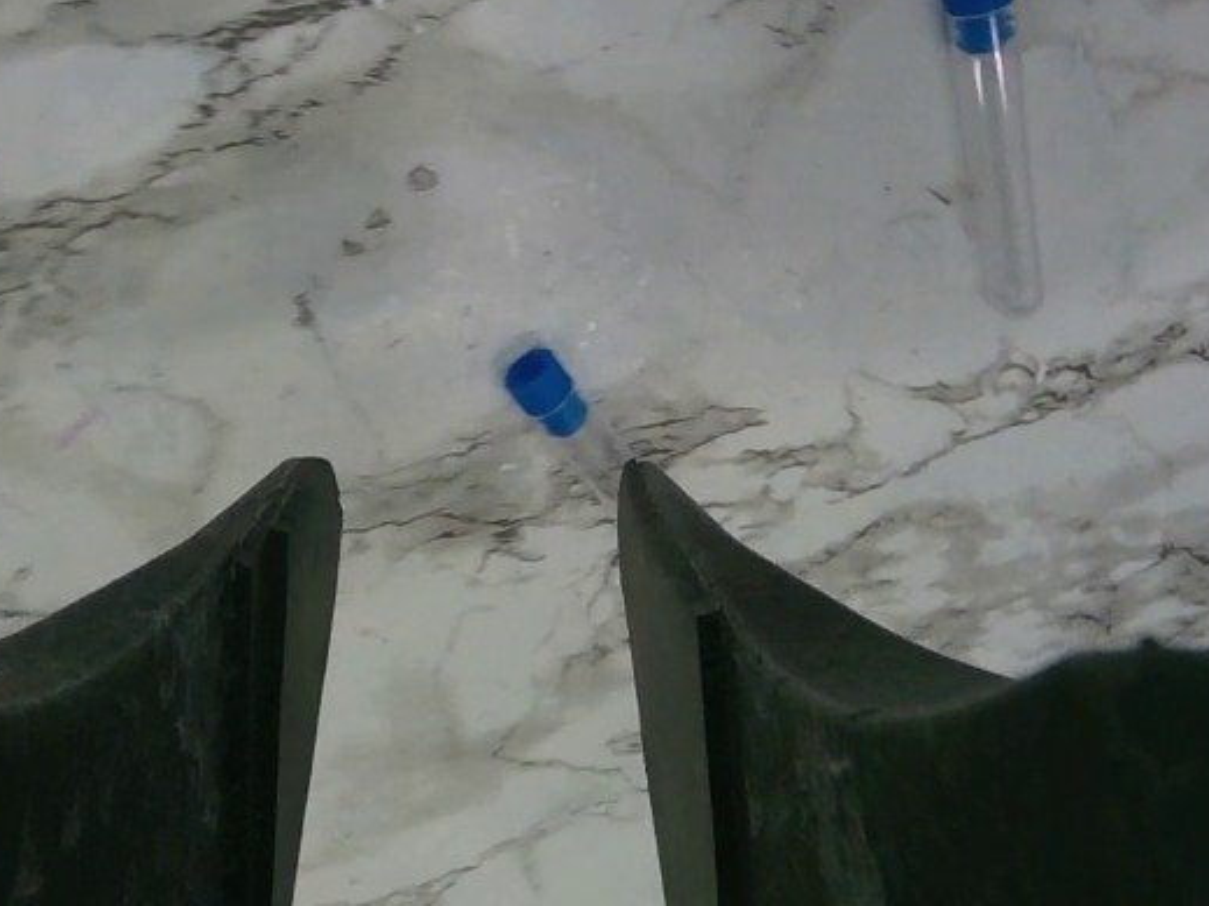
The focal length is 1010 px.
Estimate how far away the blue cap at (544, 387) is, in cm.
21.7
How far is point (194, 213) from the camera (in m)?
0.189
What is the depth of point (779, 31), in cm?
20.4
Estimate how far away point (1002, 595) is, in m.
0.287
